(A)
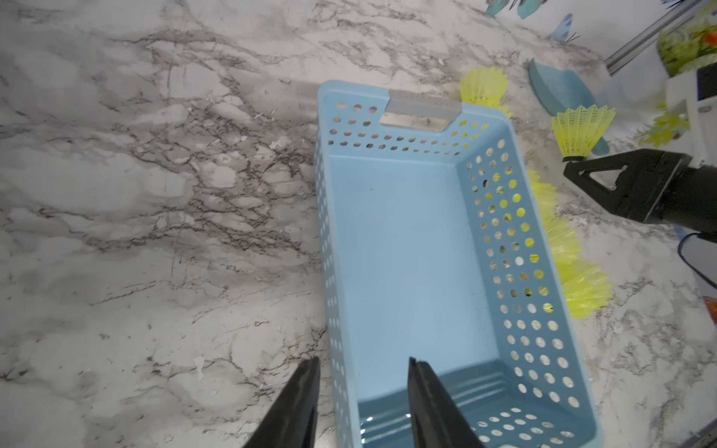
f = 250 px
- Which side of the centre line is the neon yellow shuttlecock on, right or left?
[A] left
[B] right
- B
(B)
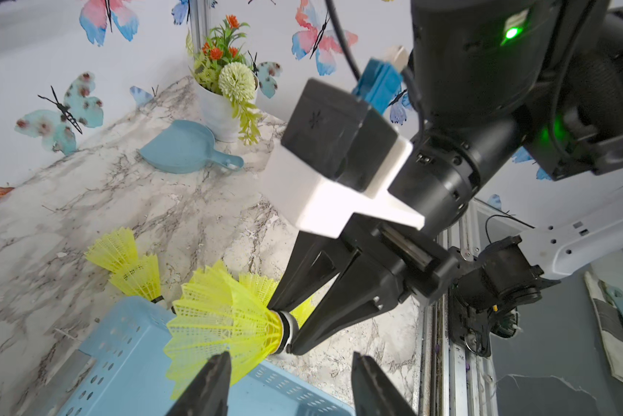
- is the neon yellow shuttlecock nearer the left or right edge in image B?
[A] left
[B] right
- A
